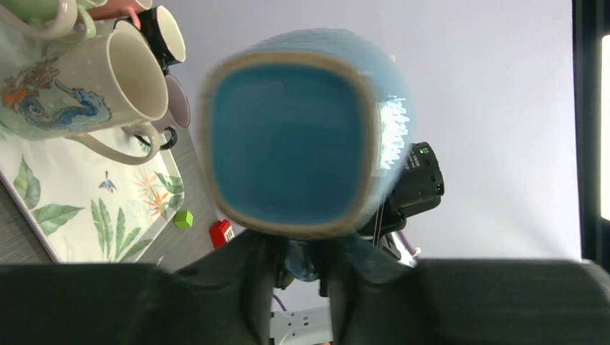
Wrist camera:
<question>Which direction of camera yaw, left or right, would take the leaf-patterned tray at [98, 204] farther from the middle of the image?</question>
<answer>right</answer>
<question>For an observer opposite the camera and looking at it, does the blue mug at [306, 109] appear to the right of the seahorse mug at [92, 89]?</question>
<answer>no</answer>
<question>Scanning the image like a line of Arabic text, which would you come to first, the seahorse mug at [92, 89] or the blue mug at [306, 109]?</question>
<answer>the blue mug</answer>
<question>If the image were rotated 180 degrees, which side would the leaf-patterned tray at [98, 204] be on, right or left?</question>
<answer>right</answer>
